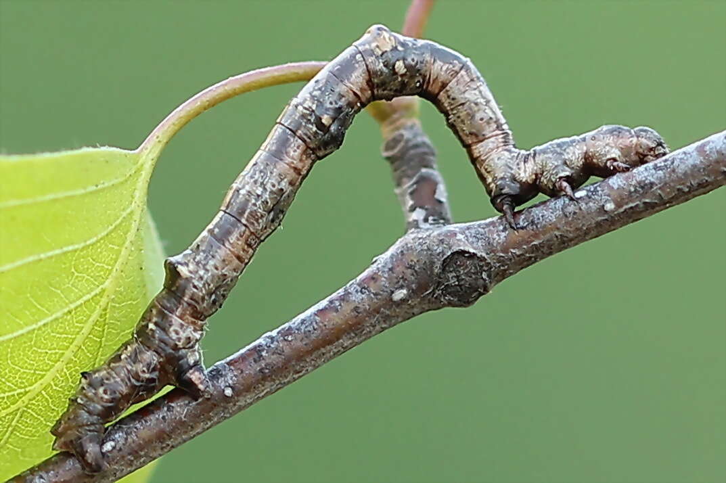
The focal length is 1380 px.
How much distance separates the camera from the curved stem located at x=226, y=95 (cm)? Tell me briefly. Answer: 6.4 centimetres or so.
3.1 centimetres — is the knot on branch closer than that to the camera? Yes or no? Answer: no
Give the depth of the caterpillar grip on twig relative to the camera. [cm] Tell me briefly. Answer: 6.7 centimetres.
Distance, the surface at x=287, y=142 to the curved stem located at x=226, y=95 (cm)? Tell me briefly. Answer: Looks like 0.4 centimetres.
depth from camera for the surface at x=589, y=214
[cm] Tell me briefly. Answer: Estimated at 6.2 centimetres.
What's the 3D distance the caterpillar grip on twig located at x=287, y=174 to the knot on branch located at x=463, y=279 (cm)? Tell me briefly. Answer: 1.1 centimetres or so.
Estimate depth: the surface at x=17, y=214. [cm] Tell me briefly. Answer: Estimated at 5.7 centimetres.
